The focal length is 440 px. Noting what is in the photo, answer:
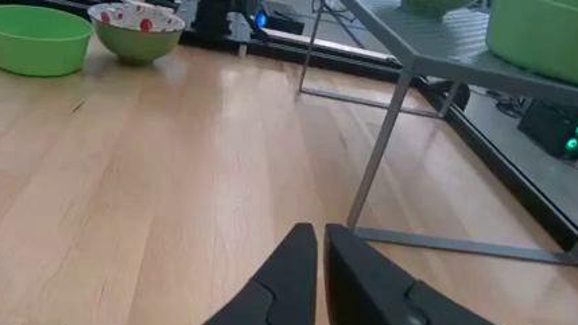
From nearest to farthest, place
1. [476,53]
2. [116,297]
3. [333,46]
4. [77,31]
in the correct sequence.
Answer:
[116,297]
[476,53]
[77,31]
[333,46]

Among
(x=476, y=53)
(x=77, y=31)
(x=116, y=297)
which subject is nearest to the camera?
(x=116, y=297)

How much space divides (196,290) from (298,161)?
220 mm

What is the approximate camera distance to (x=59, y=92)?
479mm

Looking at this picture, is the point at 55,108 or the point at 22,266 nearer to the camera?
the point at 22,266

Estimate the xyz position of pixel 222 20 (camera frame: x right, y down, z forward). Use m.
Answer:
(-0.106, -0.226, 0.701)

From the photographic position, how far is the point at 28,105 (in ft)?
1.434

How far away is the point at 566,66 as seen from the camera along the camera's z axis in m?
0.329

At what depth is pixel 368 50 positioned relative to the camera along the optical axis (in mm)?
830

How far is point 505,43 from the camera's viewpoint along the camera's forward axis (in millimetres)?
352

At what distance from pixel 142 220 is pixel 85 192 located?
5.5 centimetres

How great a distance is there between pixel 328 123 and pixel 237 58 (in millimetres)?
227

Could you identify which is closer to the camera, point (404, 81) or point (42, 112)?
point (404, 81)

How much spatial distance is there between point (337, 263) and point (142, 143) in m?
0.373

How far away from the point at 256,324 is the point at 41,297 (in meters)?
0.246

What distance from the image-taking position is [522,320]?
35.0 cm

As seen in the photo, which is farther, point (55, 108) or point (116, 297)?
point (55, 108)

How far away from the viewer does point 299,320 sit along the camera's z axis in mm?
62

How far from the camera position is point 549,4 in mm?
314

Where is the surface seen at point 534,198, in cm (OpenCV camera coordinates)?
(29.0, 4.3, 52.4)

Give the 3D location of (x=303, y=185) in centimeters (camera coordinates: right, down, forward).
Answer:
(1.4, 2.3, 43.5)

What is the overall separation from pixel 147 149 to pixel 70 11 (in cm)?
41.4

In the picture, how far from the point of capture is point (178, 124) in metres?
0.481
